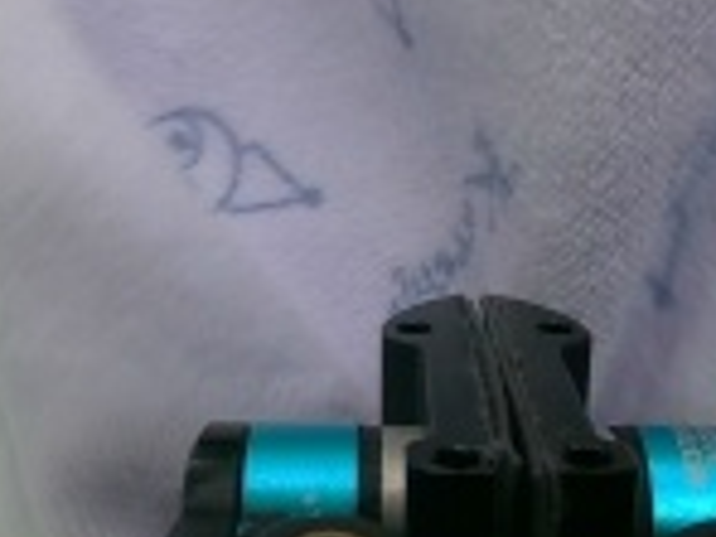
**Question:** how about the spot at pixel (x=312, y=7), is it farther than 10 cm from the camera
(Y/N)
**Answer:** Y

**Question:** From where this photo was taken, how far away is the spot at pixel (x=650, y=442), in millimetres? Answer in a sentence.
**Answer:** The spot at pixel (x=650, y=442) appears at a camera distance of 84 mm.

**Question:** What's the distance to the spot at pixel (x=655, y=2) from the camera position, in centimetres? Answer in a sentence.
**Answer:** The spot at pixel (x=655, y=2) appears at a camera distance of 12.6 cm.

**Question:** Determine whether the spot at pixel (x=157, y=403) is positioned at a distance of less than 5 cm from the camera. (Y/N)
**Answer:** N

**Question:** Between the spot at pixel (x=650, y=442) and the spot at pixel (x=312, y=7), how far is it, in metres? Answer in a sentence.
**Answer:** Measured in 3D, the distance from the spot at pixel (x=312, y=7) to the spot at pixel (x=650, y=442) is 0.080 m.

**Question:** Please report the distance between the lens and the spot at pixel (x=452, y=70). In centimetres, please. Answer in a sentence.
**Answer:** The depth of the spot at pixel (x=452, y=70) is 13.3 cm.

